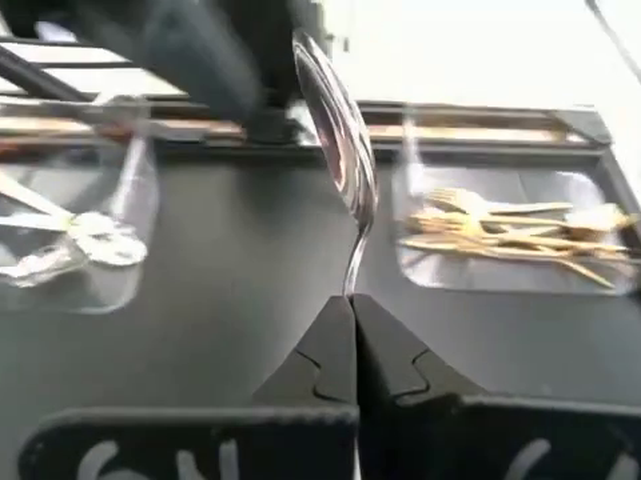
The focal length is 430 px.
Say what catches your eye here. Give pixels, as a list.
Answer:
- spoon [331,114]

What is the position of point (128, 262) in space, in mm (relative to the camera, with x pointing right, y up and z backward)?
(-176, -20, -385)

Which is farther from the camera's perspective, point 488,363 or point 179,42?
point 488,363

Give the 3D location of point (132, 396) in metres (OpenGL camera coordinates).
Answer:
(-0.148, -0.123, -0.329)

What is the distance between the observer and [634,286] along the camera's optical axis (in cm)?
42.8

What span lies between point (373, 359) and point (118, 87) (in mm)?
510

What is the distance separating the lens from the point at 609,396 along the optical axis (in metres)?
0.371

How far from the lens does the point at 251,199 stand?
17.23 inches

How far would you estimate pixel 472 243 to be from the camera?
0.429 meters

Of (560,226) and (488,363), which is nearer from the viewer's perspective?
(488,363)

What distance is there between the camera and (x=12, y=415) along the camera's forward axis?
0.311 meters

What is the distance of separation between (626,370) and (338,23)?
540 millimetres

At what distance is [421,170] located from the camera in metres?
0.482

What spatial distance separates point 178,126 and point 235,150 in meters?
0.067

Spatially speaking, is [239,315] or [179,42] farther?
[239,315]

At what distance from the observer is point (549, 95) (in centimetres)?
55.6

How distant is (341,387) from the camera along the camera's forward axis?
0.067 metres

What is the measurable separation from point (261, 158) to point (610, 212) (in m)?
0.370
